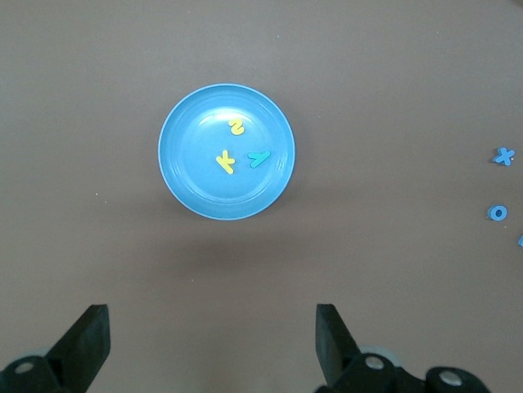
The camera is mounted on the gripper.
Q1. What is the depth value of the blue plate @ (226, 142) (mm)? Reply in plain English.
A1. From the viewpoint of this photo, the blue plate @ (226, 142) is 522mm away.

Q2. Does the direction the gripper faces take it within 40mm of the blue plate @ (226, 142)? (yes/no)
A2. No

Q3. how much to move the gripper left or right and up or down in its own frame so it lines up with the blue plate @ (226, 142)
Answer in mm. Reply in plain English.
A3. To center the blue plate @ (226, 142) on the tool axis, the gripper moves 5mm left and 84mm up.

